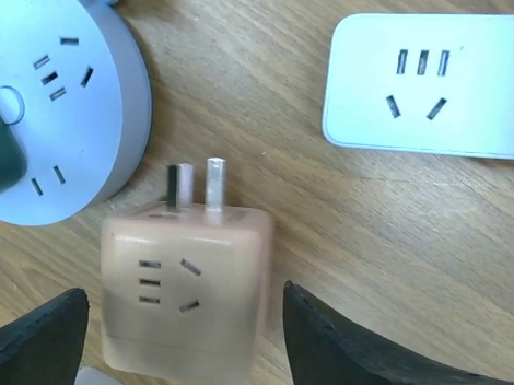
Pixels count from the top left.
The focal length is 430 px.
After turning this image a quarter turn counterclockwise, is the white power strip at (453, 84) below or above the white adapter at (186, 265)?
above
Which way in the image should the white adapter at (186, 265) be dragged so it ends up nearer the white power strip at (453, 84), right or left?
right
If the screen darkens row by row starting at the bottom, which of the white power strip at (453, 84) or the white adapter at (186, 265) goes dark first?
the white adapter
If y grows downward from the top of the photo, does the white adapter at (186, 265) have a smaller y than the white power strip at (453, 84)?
no
